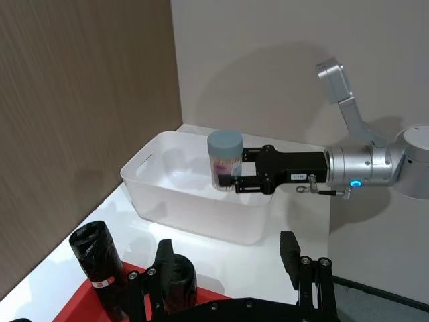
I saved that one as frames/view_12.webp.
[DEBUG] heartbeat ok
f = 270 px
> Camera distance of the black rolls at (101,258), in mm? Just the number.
331
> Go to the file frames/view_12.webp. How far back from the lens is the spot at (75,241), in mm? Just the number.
323
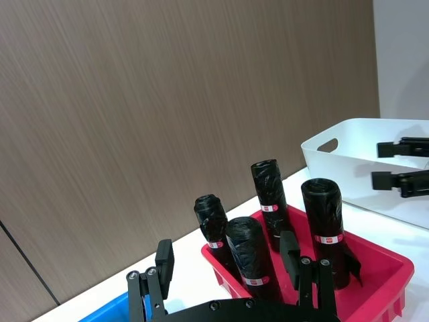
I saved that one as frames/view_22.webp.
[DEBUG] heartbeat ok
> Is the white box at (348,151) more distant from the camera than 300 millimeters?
yes
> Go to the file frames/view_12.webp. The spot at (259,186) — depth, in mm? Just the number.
361
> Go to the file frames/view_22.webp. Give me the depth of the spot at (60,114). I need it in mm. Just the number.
459
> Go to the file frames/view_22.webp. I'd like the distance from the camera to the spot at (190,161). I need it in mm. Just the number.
585
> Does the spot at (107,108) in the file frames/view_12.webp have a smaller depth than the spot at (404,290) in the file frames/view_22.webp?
no
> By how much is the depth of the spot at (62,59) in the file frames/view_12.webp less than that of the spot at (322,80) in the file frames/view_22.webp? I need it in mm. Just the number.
263
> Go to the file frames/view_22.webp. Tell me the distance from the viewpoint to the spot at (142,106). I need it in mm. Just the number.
518
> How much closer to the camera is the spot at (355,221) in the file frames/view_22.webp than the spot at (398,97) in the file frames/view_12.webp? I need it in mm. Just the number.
155
